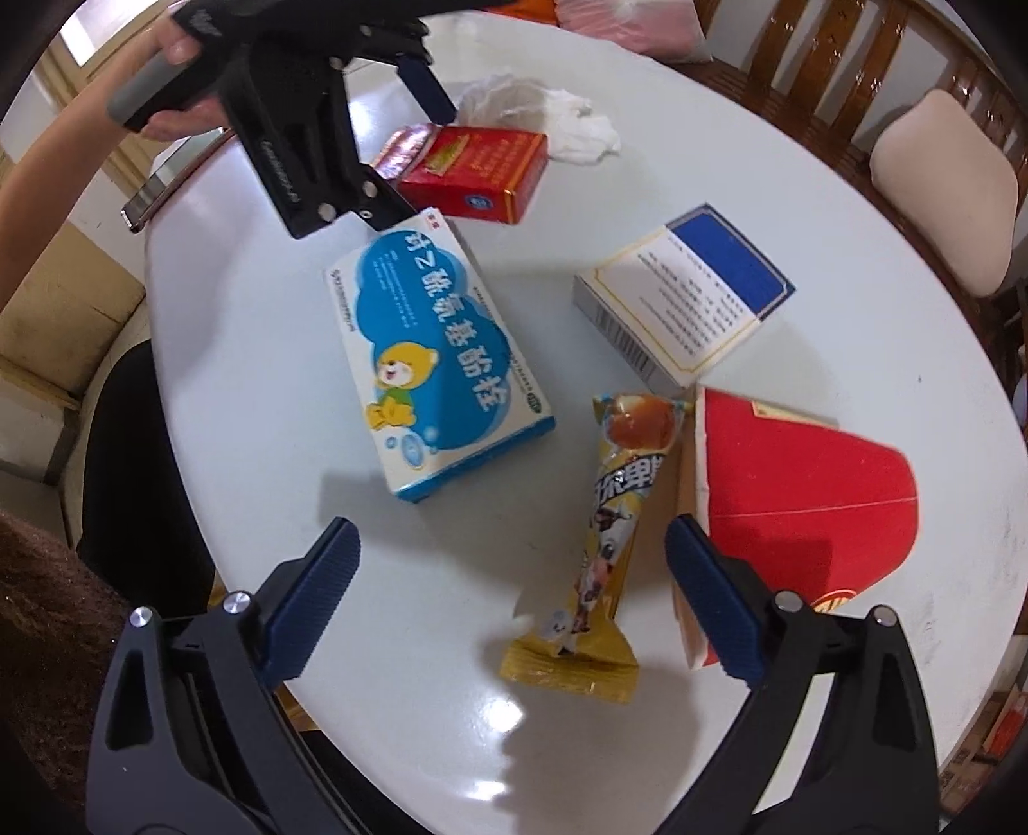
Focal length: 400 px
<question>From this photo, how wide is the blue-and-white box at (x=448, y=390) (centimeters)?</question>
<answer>5.8</answer>
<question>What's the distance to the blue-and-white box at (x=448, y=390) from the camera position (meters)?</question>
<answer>0.132</answer>
